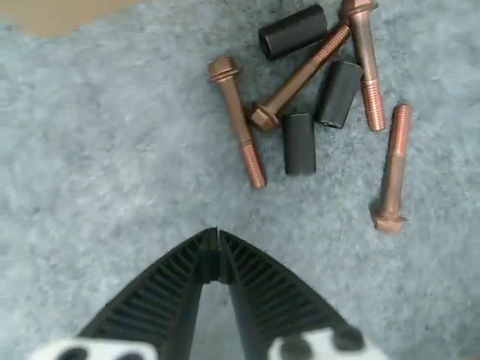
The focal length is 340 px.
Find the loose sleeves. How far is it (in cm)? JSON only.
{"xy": [299, 142], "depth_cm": 18.9}
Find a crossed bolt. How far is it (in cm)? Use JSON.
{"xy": [301, 79], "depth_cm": 18.9}
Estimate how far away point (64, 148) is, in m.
0.195
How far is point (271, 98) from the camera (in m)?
0.189
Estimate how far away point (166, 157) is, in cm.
20.0
